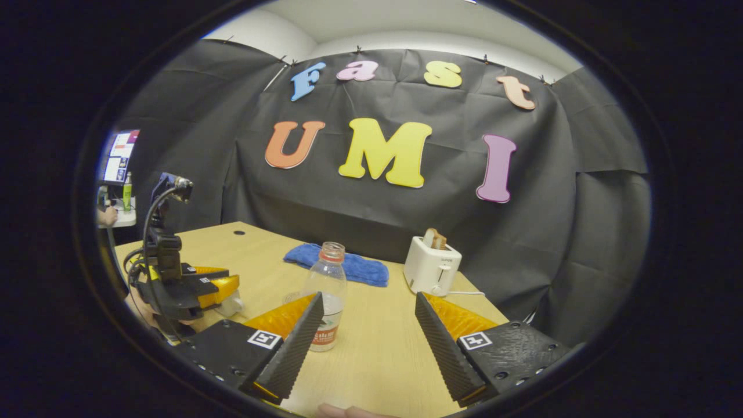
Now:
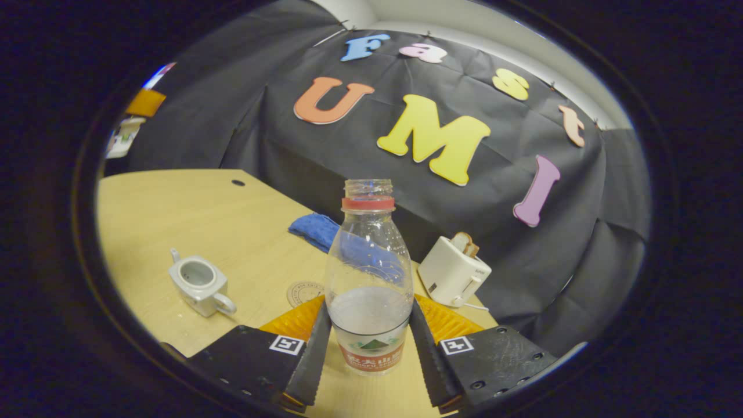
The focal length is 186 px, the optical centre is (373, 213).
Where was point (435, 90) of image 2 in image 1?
[374, 107]
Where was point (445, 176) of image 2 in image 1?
[402, 184]
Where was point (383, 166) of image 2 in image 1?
[350, 191]
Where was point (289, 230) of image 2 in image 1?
[283, 260]
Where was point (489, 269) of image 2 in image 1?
[458, 255]
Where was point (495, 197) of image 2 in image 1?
[454, 187]
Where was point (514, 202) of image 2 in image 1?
[475, 186]
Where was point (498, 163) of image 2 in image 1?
[449, 155]
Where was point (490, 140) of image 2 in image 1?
[435, 137]
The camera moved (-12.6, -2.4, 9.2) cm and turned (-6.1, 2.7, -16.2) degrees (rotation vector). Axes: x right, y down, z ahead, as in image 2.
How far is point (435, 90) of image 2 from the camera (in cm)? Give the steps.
Same point in image 1: (374, 107)
Lens distortion: too large to triangulate
Estimated depth ≈ 58.3 cm
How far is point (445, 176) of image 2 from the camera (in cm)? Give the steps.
Same point in image 1: (402, 184)
Lens distortion: too large to triangulate
Estimated depth ≈ 59.0 cm
